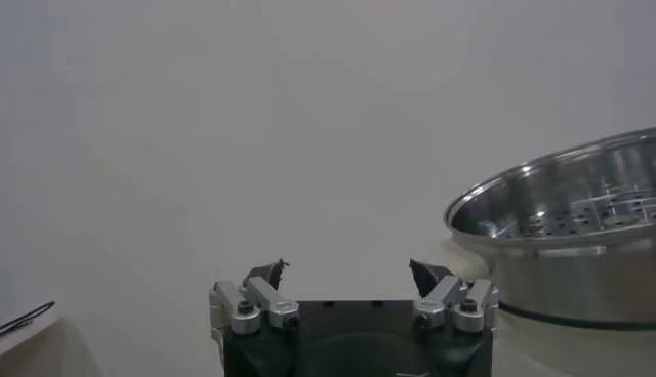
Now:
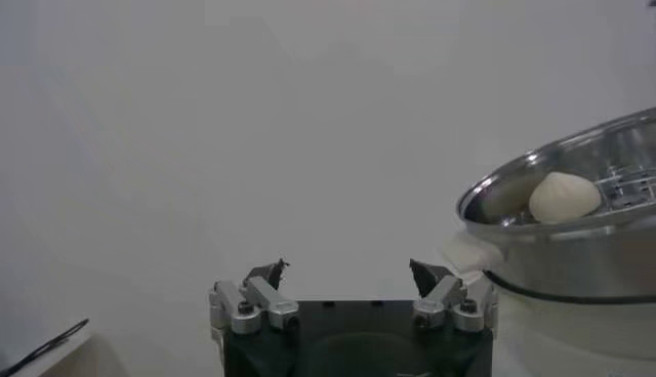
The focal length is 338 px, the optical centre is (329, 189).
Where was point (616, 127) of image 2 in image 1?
[615, 144]
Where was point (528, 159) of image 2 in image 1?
[522, 170]
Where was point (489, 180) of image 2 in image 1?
[480, 189]
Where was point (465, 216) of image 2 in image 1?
[452, 224]
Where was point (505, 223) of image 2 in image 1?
[493, 235]
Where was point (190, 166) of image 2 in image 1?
[174, 150]
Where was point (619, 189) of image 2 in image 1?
[612, 208]
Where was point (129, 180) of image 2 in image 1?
[110, 160]
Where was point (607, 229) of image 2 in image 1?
[597, 249]
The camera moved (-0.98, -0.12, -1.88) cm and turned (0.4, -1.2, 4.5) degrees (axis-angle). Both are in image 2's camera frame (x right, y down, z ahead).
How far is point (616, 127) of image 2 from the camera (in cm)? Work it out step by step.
Same point in image 1: (615, 144)
Lens distortion: small
With the camera's turn undone = (615, 144) rotated by (-0.4, 1.2, -4.5) degrees = (623, 123)
Disparity in x = 623 − 616 = 7 px, too small to triangulate
Estimated depth ≈ 41.7 cm
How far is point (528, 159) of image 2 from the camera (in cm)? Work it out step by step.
Same point in image 1: (522, 170)
Lens distortion: small
With the camera's turn undone = (522, 170) rotated by (-0.4, 1.2, -4.5) degrees = (529, 157)
Disparity in y = 157 − 159 = -2 px, too small to triangulate
Estimated depth ≈ 46.2 cm
